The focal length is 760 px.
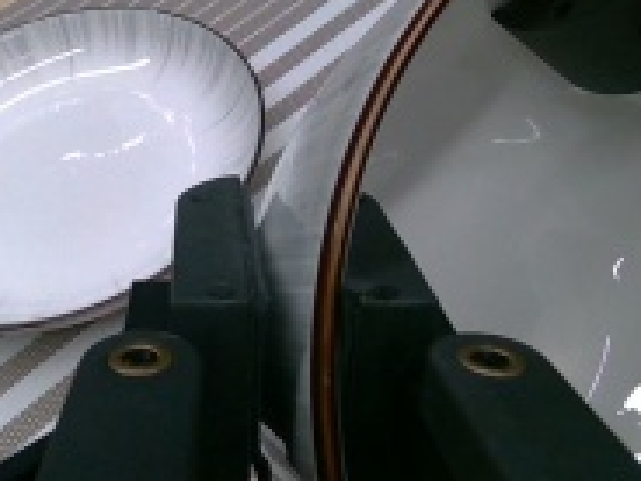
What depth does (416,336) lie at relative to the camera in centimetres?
7.6

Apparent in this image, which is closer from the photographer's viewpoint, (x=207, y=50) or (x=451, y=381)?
(x=451, y=381)

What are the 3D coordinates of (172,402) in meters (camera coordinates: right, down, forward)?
(-0.013, 0.014, 0.063)

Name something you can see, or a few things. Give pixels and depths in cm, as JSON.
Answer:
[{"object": "ribbed plate", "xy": [60, 162], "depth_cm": 33.5}]

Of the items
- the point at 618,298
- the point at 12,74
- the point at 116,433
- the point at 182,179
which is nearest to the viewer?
the point at 116,433

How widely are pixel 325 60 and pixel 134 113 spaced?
9.7cm

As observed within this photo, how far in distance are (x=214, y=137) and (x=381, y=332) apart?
26.5 centimetres

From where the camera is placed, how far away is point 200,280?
0.079m

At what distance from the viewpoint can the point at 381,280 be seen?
7.9 cm

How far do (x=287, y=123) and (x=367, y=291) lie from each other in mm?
278

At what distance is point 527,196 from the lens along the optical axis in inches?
5.56

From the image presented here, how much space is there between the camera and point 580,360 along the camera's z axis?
0.144 metres

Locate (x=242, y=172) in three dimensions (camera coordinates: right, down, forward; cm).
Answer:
(-3.2, -2.7, 29.8)

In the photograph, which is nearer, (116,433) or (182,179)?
(116,433)

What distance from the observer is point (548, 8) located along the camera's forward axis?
10.0 centimetres

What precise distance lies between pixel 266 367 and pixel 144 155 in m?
0.270

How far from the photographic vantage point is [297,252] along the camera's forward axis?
0.268ft

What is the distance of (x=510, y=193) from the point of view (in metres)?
0.140
